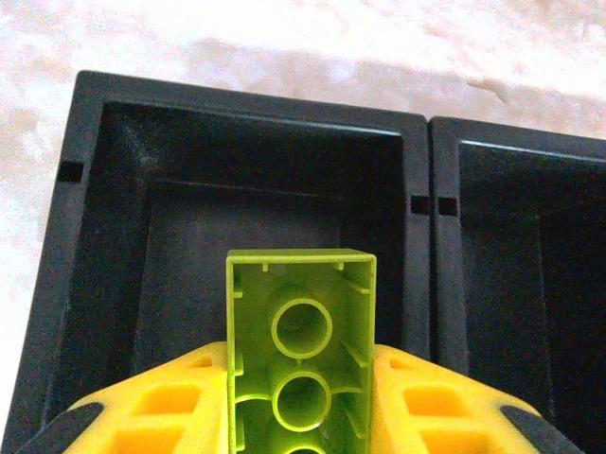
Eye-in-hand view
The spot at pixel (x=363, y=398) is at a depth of 7.4 cm.
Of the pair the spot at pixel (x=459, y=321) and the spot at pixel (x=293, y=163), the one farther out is the spot at pixel (x=293, y=163).
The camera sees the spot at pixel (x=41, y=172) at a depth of 18.7 cm.
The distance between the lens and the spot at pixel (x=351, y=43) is 23.0 cm.
